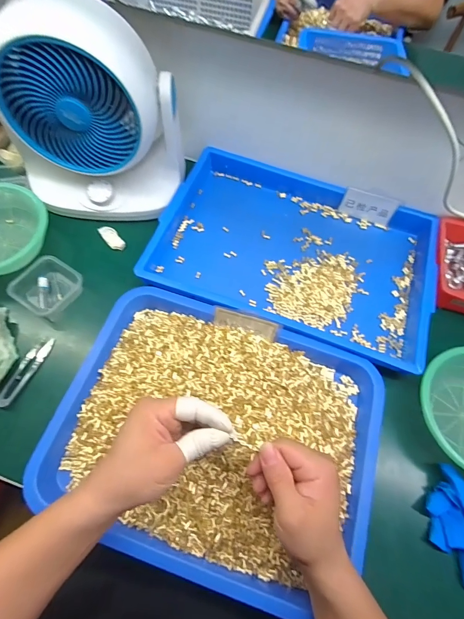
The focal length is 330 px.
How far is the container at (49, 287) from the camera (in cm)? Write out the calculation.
Endpoints: (25, 308), (68, 265)
True span ≈ 9.1 cm
Span in pixels = √((68 − 25)² + (308 − 265)²) = 61 px
Depth = focal length × true span ÷ span in pixels = 330 × 9.1 ÷ 61 = 49.2 cm
